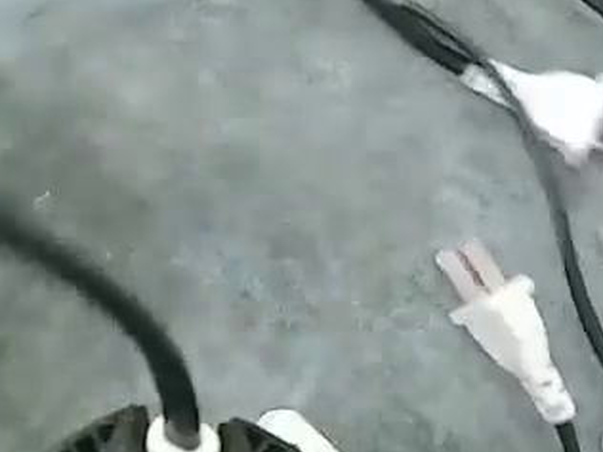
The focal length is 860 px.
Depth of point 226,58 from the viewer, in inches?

9.6 in.

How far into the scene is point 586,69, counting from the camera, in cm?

26.5 cm.

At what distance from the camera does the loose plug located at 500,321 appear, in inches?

8.8 in.

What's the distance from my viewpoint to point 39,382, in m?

0.211 m.

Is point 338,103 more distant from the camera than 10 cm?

Yes.

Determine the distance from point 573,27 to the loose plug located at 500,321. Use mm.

97 mm.

